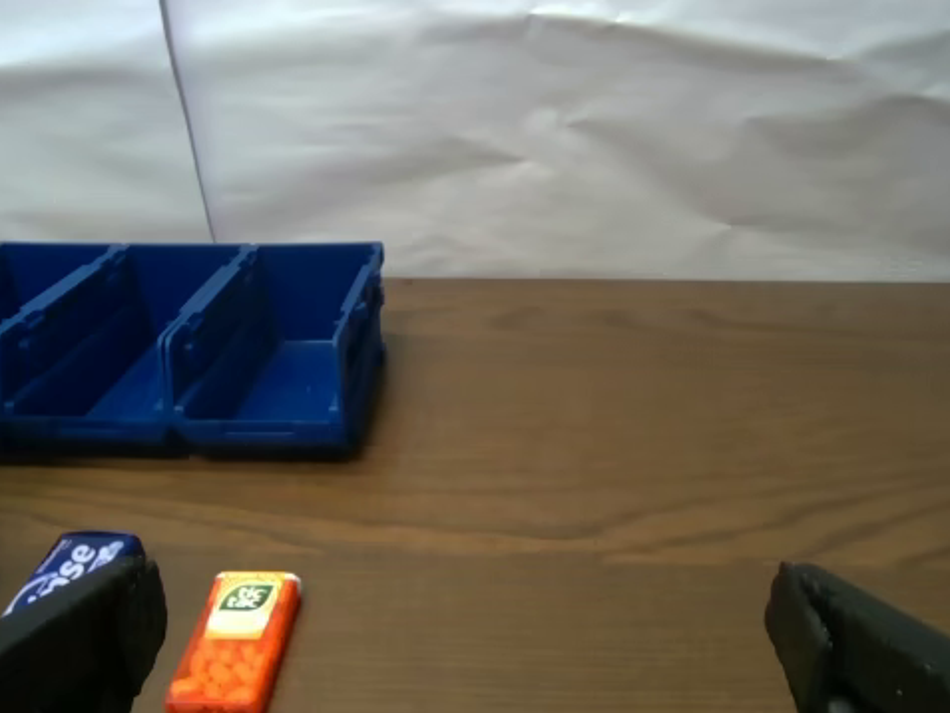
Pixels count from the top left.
Is a right pan the correct fix for the blue tray located at (x=102, y=369) being off-centre?
A: yes
B: no
-> B
Which side edge of the image, left or right, would the blue tray located at (x=102, y=369) reach first if pushed sideways along the shortest route out?
A: right
B: left
-> B
